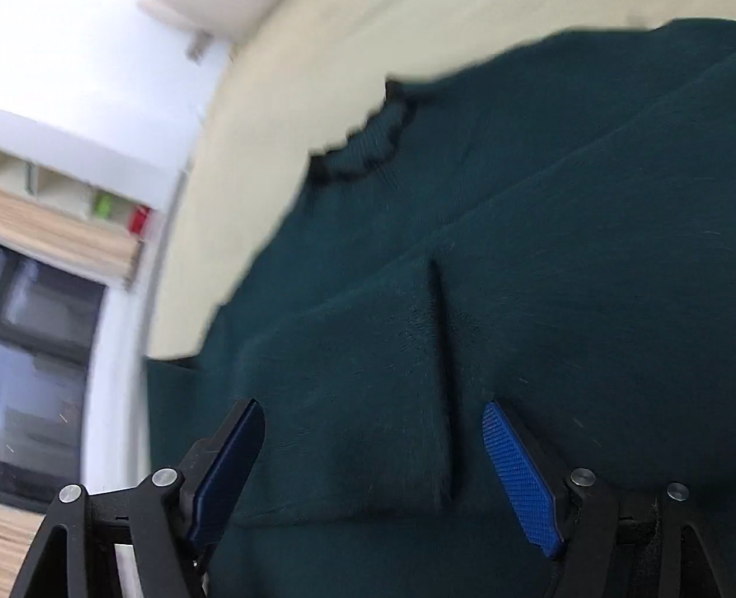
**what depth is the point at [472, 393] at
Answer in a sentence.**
The depth of the point at [472, 393] is 12.0 cm.

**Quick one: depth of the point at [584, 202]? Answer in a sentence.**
The photo places the point at [584, 202] at a depth of 11.4 cm.

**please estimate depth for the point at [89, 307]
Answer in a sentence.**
Relative to the camera, the point at [89, 307] sits at a depth of 203.6 cm.

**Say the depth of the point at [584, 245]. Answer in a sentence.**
In camera coordinates, the point at [584, 245] has a depth of 11.0 cm.

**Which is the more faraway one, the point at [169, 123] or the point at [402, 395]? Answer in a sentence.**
Out of the point at [169, 123] and the point at [402, 395], the one further from the camera is the point at [169, 123].

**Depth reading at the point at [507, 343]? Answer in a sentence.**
The distance between the lens and the point at [507, 343] is 11.7 cm.

